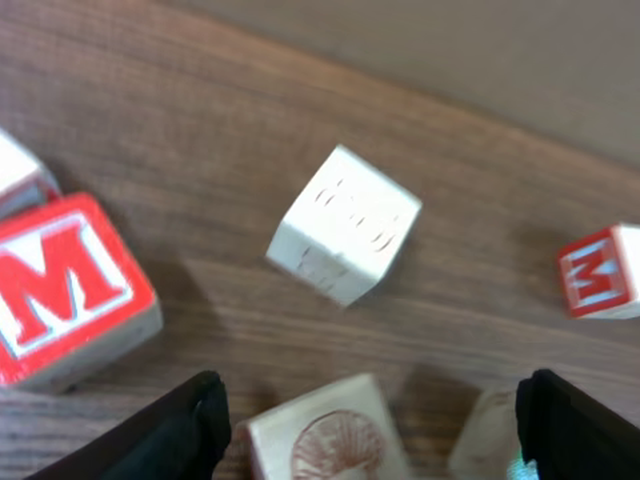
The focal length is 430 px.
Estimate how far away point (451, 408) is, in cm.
14.5
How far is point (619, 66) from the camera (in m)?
0.18
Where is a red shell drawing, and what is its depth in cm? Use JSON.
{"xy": [339, 447], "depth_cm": 9.6}
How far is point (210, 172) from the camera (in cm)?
14.4
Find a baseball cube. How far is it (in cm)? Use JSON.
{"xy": [626, 282], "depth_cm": 15.7}
